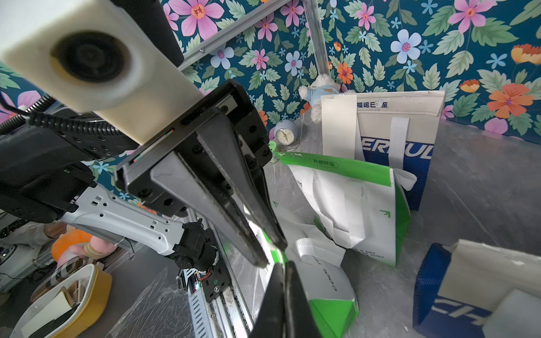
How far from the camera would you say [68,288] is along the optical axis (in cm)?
60.2

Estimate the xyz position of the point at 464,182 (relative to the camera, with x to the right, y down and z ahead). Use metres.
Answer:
(0.427, 0.038, 0.436)

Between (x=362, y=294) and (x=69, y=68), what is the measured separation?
0.480m

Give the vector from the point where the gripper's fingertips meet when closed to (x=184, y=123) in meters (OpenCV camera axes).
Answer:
(-0.064, -0.076, 0.030)

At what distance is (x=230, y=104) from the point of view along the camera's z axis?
5.35 inches

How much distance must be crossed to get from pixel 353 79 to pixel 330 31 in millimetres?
184

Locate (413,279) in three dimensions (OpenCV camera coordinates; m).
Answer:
(0.255, 0.206, 0.362)

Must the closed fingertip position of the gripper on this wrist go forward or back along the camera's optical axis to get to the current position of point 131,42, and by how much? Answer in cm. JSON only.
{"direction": "back", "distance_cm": 1.9}

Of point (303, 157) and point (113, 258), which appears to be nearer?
point (303, 157)

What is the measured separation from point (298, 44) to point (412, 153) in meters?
0.620

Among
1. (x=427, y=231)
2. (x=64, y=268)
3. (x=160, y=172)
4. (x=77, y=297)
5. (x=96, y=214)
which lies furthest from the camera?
(x=64, y=268)

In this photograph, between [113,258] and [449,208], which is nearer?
[449,208]

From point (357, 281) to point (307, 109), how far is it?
2.292 ft

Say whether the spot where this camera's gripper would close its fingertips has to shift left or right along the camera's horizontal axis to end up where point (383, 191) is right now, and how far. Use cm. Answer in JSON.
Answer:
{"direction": "right", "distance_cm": 13.6}

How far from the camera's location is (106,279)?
629 millimetres

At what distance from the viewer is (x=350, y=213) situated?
0.289m

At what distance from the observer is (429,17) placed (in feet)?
1.480

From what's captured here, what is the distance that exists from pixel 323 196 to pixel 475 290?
18.4 cm

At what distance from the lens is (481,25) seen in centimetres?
39.3

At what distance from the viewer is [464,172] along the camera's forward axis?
44.9 centimetres

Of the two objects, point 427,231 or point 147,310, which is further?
point 147,310

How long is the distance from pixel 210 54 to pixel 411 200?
2.285 ft

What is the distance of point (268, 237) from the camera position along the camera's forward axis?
0.390ft

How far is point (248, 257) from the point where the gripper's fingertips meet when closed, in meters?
0.027

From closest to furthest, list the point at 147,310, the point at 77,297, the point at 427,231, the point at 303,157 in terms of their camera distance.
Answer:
the point at 303,157 → the point at 427,231 → the point at 147,310 → the point at 77,297

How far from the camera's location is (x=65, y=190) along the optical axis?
321mm

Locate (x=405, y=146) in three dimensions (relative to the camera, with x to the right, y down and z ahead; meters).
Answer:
(0.219, -0.029, 0.331)
